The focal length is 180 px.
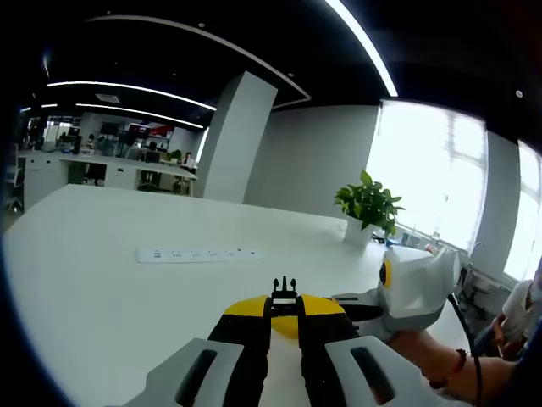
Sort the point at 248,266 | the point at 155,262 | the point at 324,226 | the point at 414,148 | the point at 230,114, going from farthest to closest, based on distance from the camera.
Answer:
1. the point at 230,114
2. the point at 414,148
3. the point at 324,226
4. the point at 248,266
5. the point at 155,262

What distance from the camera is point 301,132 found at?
3.22 m

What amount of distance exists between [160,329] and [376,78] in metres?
3.12

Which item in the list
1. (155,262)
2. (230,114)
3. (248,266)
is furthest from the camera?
(230,114)

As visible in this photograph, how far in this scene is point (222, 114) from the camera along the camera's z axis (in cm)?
234.3

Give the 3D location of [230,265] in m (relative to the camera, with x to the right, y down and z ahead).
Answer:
(-0.097, 0.106, 0.341)

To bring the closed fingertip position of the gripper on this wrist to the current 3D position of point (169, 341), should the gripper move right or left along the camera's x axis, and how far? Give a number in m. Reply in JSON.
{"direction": "left", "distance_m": 0.114}

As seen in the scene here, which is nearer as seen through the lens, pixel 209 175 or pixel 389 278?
pixel 389 278

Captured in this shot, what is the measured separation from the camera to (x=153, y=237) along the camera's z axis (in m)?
0.32

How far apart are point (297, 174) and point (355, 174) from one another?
1.11m

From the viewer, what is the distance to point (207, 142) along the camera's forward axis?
8.254 ft

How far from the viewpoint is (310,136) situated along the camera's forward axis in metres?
3.06

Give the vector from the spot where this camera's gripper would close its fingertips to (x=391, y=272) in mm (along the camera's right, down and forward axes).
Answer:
(100, 1, 2)

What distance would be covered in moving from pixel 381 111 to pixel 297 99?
179.7cm

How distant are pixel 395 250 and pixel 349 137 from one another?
111.52 inches

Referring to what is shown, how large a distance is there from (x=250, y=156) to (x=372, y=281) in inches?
101.94

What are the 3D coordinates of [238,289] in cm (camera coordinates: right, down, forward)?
(-6.8, 12.7, 27.3)

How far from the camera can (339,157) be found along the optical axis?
103.05 inches

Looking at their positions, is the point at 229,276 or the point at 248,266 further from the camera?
the point at 248,266

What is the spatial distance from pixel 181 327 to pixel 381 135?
9.313 ft

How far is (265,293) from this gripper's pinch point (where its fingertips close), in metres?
0.18

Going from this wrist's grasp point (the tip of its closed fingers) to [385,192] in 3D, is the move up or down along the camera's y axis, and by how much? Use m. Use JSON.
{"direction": "up", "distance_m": 0.157}

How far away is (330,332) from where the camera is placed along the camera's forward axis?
63mm

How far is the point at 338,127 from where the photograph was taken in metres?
2.65

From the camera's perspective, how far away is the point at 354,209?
790mm

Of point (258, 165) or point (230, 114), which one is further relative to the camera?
point (258, 165)

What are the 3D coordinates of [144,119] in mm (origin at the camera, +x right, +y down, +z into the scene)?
(-4027, -2775, 3670)
